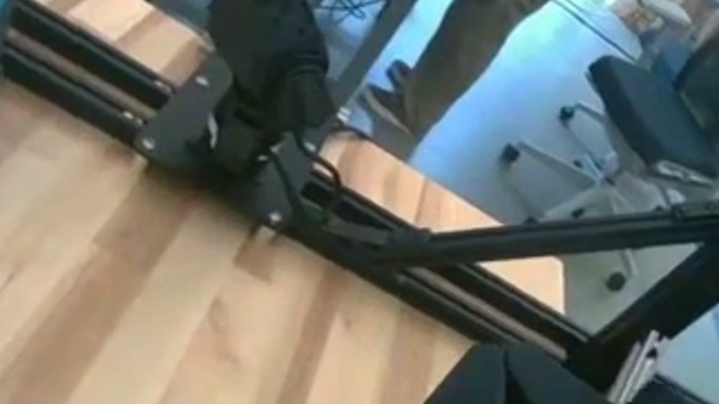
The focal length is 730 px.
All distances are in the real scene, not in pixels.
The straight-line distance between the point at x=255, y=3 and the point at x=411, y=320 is 28 cm.
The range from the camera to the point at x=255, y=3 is 48 cm.
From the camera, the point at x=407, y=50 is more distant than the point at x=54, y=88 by 204 cm.
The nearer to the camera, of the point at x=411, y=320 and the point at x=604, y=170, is the point at x=411, y=320.
